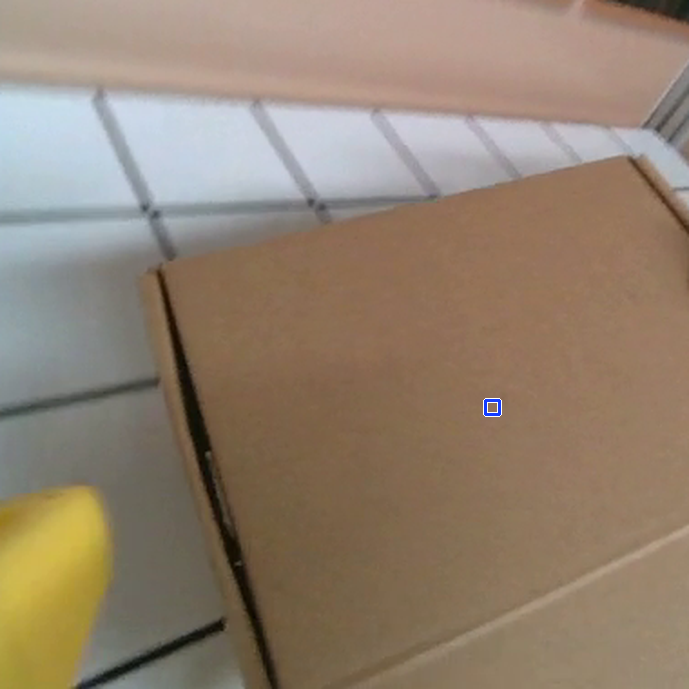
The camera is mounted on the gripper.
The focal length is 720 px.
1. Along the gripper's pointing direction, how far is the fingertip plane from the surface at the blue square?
11.2 centimeters
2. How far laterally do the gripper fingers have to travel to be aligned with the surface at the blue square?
right by 1.6 centimeters
